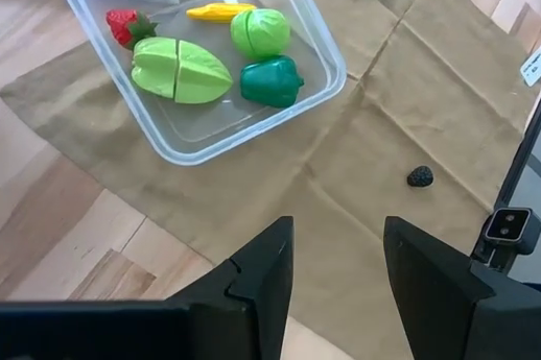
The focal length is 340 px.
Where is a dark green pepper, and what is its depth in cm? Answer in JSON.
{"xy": [272, 81], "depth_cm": 29.9}
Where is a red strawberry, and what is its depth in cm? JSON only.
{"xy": [132, 27], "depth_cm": 26.8}
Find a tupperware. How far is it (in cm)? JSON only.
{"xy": [192, 132], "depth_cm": 30.3}
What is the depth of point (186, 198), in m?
0.295
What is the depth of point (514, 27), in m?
0.481
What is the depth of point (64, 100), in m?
0.272
